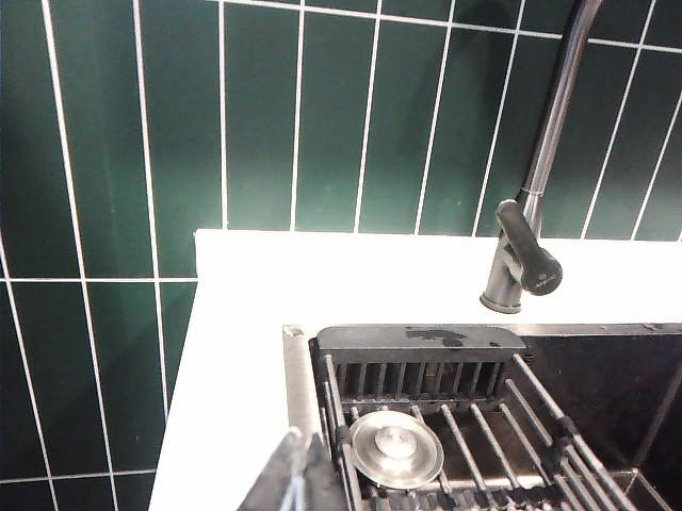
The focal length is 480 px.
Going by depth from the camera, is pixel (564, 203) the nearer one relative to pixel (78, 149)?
no
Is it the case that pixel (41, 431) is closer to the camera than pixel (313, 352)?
no
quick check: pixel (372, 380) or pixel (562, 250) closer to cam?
pixel (372, 380)
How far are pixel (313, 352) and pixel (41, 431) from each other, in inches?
16 inches
